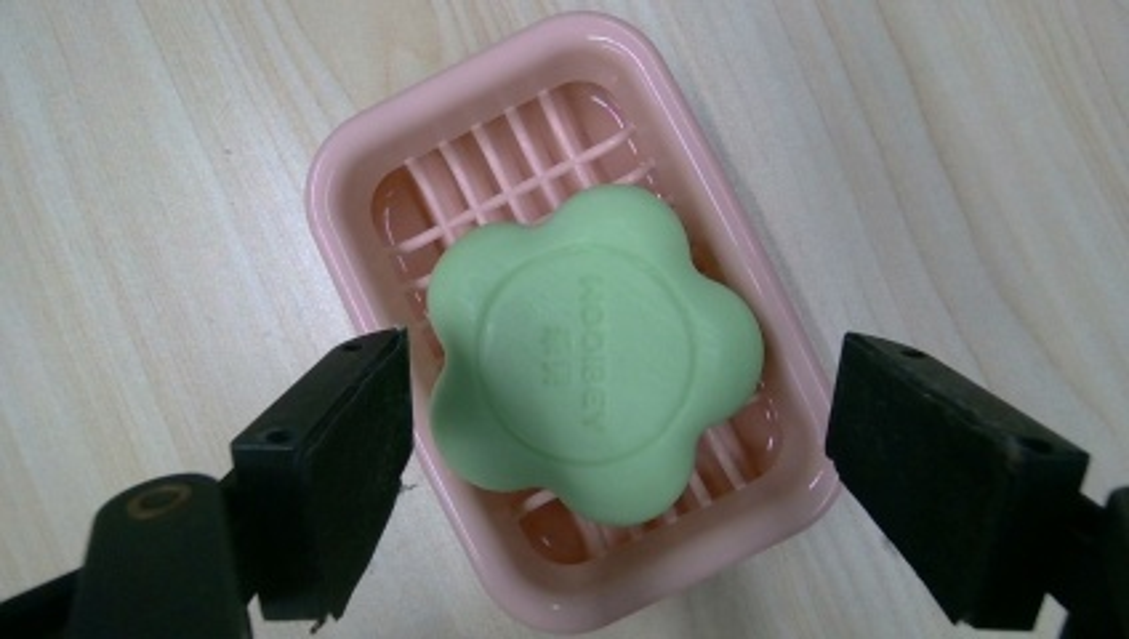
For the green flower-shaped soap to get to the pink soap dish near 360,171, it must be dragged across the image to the left.
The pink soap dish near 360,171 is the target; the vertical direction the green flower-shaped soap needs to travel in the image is up.
